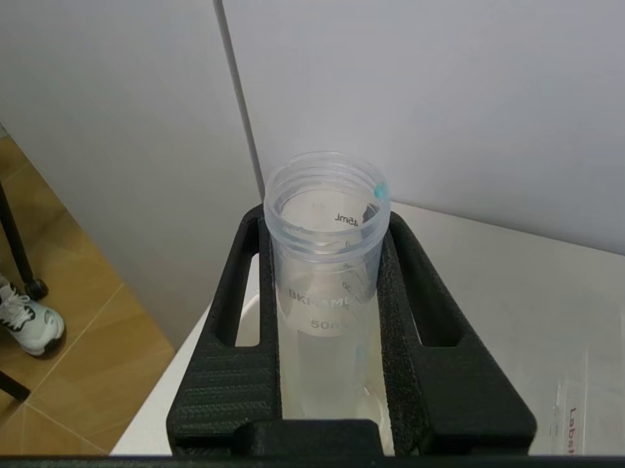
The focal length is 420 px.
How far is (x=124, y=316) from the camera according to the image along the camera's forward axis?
1255 millimetres

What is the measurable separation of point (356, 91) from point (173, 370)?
0.216 meters

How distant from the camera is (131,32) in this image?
33.3 centimetres

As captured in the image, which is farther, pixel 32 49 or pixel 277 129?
pixel 32 49

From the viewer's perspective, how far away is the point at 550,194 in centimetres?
27.3

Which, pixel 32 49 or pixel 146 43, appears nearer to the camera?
pixel 146 43

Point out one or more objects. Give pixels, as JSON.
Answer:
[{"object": "empty clear test tube", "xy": [325, 273]}]

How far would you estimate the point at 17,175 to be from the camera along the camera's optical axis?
1.769 m

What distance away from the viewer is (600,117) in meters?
0.228

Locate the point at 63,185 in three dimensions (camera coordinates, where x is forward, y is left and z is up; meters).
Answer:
(0.632, 0.391, 0.076)

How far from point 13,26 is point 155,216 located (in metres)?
0.263

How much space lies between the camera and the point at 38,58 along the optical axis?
419 mm

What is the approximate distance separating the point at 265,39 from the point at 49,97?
332mm

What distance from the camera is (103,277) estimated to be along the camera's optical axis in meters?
1.360

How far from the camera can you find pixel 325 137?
31.6 centimetres

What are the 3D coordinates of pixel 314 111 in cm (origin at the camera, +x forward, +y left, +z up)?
(30.5, -0.1, 8.9)

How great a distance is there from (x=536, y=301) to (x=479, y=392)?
223 mm

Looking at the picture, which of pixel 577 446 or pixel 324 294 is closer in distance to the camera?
pixel 324 294
